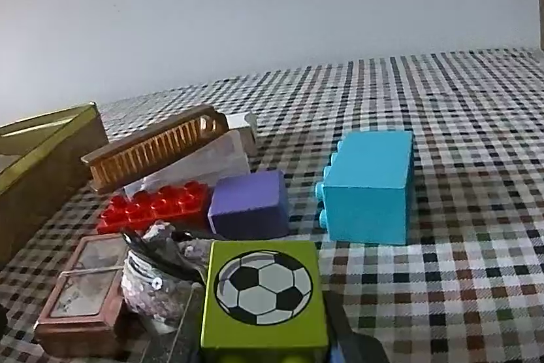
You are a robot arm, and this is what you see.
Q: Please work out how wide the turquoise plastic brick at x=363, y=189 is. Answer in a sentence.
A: That'd be about 0.042 m.
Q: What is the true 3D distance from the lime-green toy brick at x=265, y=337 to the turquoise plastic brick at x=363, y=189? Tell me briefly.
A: About 0.095 m apart.
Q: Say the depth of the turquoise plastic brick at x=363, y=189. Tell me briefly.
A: Somewhere near 0.169 m.
